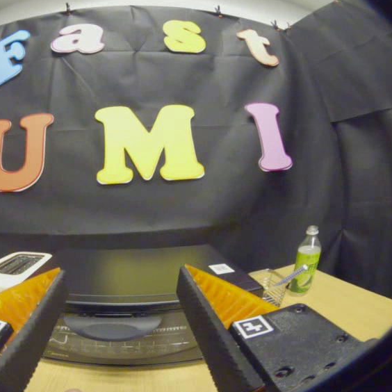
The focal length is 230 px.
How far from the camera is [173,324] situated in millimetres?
222

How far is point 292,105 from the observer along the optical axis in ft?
2.880

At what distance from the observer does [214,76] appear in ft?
2.696

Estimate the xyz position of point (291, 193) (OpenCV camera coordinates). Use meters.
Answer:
(0.375, -0.007, 0.829)

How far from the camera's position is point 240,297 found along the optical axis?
0.360 feet

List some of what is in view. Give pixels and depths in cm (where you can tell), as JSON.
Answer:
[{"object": "green glossy plastic bottle", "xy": [306, 262]}, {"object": "wide black toaster oven", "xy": [129, 277], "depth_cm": 28.4}]

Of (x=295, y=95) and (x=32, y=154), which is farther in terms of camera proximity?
(x=295, y=95)

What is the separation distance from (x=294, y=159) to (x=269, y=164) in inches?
6.04

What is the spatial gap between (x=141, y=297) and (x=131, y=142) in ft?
1.899

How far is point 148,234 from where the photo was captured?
0.648 meters

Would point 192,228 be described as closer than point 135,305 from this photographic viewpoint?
No

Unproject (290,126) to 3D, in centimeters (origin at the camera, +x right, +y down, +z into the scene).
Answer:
(41.8, -31.2, 85.8)

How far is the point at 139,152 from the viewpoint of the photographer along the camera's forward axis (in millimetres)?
686

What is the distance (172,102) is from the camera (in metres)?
0.754

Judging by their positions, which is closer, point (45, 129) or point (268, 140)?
point (45, 129)

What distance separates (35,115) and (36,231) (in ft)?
1.513

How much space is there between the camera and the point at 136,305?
209 millimetres

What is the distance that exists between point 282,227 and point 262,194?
0.170m
